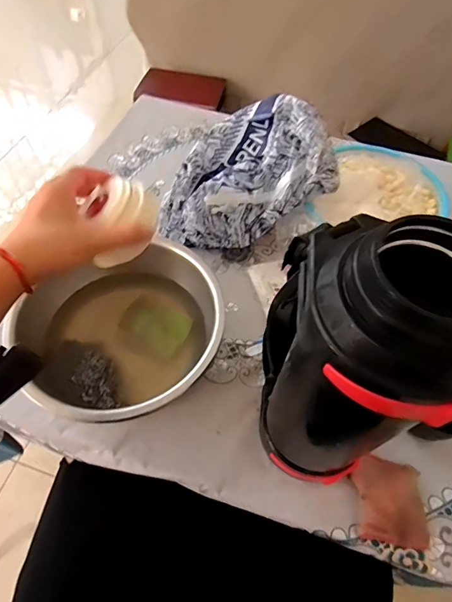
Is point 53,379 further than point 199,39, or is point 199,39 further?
point 199,39

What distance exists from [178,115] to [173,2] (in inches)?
29.46

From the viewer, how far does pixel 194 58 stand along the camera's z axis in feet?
5.00

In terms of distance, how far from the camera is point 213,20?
1398 mm

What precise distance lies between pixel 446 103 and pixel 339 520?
1541mm

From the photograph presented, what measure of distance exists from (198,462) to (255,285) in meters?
0.31

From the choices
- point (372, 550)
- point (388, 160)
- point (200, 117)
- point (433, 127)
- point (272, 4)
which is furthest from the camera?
point (433, 127)

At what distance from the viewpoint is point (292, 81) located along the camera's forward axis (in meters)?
1.50

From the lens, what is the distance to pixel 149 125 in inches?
36.69

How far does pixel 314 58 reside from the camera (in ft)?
4.74

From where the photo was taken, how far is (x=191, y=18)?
4.622 ft

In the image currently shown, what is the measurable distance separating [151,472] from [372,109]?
5.093ft

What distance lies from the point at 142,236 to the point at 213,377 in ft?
1.01

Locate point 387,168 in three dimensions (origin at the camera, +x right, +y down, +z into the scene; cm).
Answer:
(30.9, -25.3, 74.1)

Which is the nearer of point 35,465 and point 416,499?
point 416,499

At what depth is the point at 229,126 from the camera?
27.07 inches

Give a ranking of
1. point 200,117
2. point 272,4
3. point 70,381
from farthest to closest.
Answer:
point 272,4
point 200,117
point 70,381

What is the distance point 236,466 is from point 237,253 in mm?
383

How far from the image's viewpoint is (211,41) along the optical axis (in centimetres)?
145.4

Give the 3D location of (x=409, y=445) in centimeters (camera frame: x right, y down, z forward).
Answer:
(28.3, 22.3, 59.7)

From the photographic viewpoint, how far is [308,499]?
51.6 cm

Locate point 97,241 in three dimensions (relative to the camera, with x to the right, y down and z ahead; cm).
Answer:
(-11.1, -5.2, 33.4)

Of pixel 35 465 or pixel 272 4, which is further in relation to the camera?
pixel 272 4
